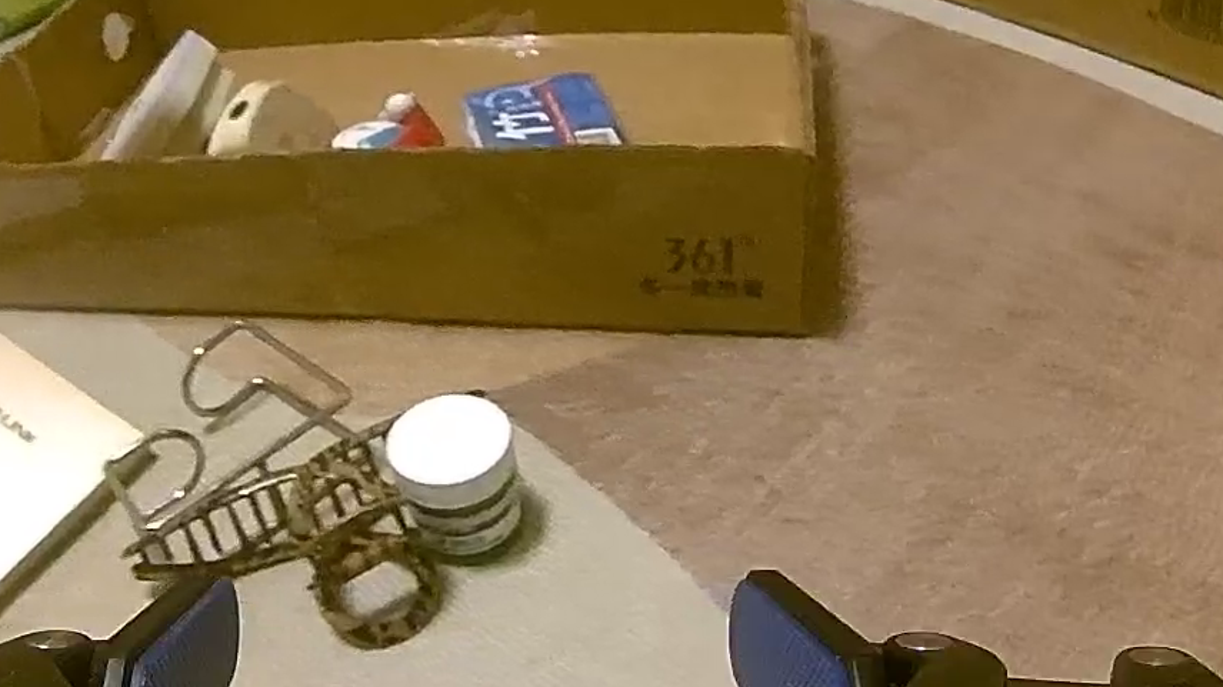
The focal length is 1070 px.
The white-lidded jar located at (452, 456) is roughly 3.0 cm across.
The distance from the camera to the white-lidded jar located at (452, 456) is 25.8 cm.
